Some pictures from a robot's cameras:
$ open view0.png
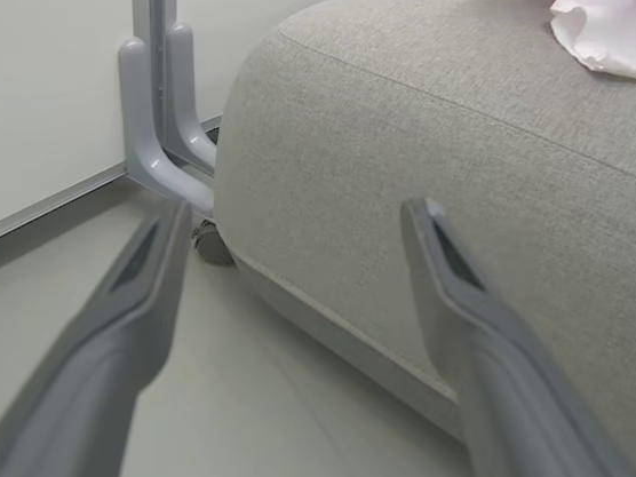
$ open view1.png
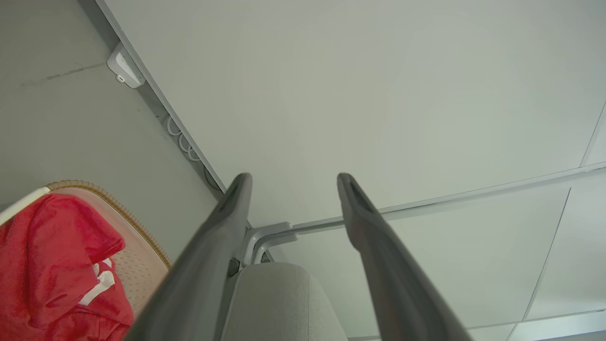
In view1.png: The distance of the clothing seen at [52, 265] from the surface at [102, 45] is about 0.565 metres.
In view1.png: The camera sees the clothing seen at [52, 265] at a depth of 0.285 metres.
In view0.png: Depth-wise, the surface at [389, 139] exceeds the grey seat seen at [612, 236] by 0.068 metres.
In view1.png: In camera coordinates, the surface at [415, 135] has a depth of 0.680 metres.
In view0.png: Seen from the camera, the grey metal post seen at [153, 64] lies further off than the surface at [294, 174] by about 0.235 metres.
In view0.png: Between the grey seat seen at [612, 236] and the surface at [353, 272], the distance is 0.197 metres.
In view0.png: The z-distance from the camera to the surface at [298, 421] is 0.560 metres.
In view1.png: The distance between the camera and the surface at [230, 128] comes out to 0.694 metres.
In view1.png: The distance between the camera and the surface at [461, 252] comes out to 0.957 metres.
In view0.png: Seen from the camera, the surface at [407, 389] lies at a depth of 0.502 metres.
